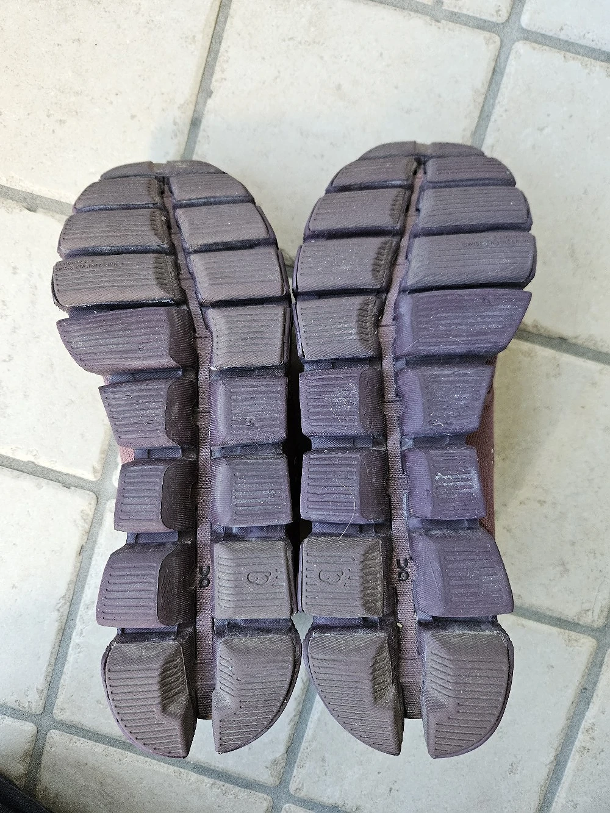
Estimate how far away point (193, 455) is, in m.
0.236
